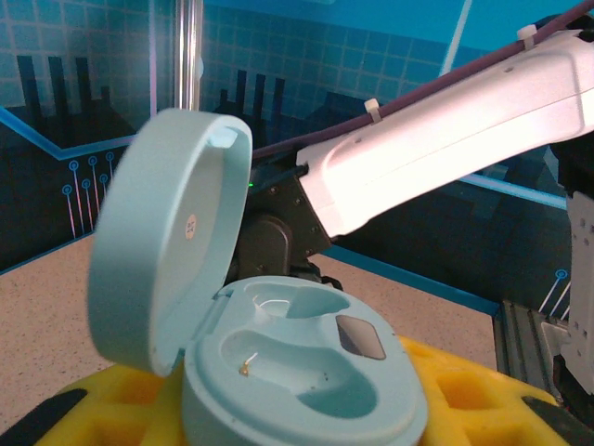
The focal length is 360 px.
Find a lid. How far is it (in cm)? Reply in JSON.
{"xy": [172, 213], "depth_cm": 5.7}
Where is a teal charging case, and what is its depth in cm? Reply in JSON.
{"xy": [291, 362], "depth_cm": 7.1}
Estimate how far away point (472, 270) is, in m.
0.68
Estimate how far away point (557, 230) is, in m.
0.59
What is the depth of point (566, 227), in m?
0.59
